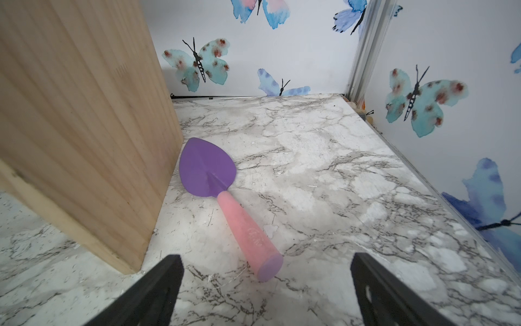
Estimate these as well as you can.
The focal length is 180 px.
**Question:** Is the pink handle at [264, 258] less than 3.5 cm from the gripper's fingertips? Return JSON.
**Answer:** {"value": false}

